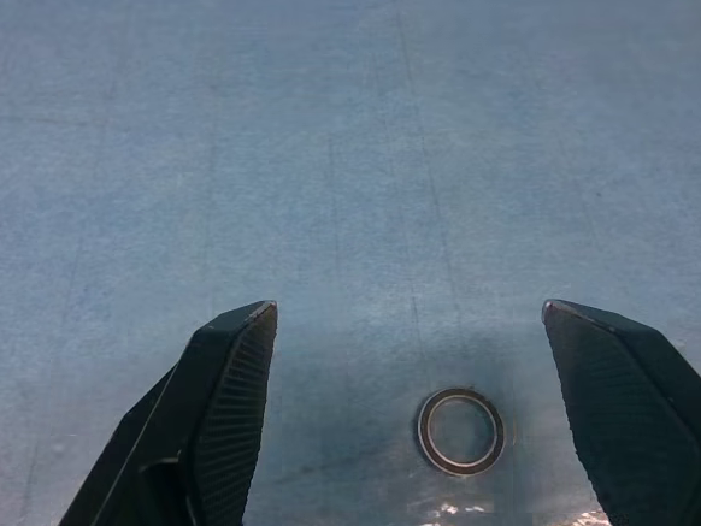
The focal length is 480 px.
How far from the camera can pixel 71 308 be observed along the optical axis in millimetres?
130

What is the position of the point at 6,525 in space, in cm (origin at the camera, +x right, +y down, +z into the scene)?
(-7.7, 5.9, 10.5)

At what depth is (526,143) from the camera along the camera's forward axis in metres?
0.165

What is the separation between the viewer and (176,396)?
0.067 m

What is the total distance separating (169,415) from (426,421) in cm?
7.4

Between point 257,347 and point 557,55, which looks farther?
point 557,55

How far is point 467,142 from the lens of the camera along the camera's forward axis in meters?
0.164

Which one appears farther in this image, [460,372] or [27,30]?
[27,30]

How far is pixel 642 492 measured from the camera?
6.9 cm

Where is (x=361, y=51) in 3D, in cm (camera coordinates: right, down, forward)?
(0.5, -8.3, 18.4)

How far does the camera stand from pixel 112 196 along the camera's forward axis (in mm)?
148

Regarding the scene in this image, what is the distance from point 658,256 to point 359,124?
10.7cm

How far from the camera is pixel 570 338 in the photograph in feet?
0.302

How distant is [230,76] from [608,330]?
154 mm

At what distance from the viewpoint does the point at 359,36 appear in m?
0.189

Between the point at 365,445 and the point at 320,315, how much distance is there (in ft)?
0.119

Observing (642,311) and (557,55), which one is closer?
(642,311)

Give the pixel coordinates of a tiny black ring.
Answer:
(461, 432)
